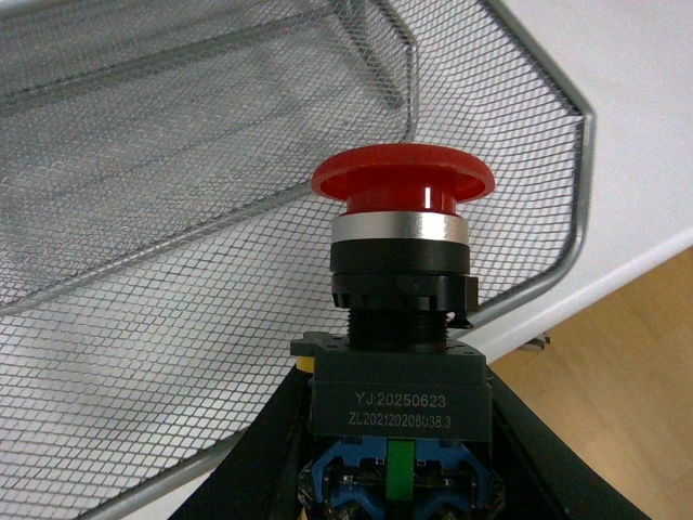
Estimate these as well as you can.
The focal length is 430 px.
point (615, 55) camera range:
34.2 centimeters.
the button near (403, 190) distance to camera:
8.2 centimeters.
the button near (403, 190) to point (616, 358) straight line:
110.0 centimeters.
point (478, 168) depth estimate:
8.0 centimeters.
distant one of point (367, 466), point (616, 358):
Point (616, 358).
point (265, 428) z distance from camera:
7.2 centimeters.
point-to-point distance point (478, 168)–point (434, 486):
5.8 centimeters.
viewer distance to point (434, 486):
7.5 centimeters.
